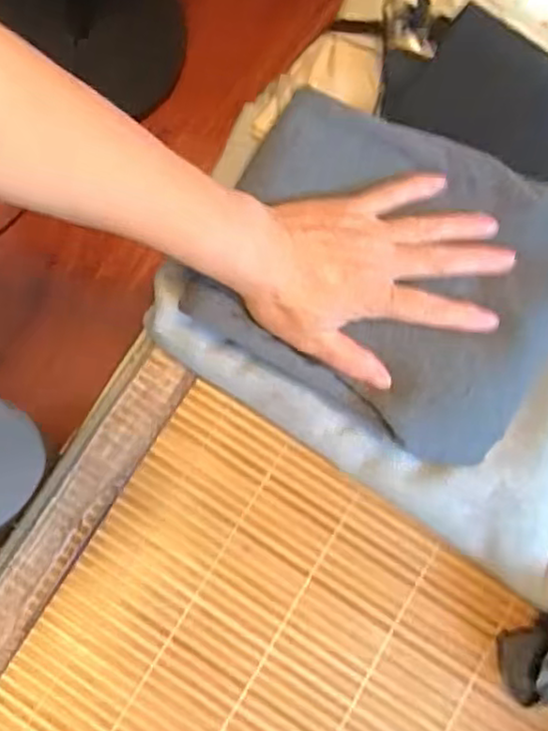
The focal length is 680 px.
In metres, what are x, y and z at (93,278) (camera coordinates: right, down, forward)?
(-0.268, -0.127, 0.956)

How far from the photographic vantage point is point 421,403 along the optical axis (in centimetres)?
45.2

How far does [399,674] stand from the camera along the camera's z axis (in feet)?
1.704

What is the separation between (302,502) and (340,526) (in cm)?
3.3

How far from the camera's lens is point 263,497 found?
0.522m

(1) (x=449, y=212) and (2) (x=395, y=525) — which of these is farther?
(2) (x=395, y=525)

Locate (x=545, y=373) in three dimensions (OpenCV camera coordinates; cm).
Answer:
(16.7, 0.6, 48.0)

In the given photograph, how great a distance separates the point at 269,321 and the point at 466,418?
137mm

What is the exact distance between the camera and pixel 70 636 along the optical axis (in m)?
0.471

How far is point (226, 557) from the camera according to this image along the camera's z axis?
1.658 ft

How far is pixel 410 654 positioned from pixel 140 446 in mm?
249

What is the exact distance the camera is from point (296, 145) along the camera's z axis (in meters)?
0.451

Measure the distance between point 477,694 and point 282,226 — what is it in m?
0.365

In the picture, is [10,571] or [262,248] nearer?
[262,248]

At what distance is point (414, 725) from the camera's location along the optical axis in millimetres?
514

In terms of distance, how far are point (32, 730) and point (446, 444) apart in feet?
1.128

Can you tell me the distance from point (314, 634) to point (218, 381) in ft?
0.648

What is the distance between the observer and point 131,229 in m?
0.381

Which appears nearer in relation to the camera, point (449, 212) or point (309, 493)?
point (449, 212)

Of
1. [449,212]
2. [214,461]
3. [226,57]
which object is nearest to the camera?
[449,212]

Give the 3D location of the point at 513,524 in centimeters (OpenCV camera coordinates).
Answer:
(15.6, 10.9, 50.6)

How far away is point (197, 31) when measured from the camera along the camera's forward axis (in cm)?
130.7

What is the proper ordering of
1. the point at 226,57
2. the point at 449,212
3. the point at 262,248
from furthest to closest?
the point at 226,57
the point at 449,212
the point at 262,248
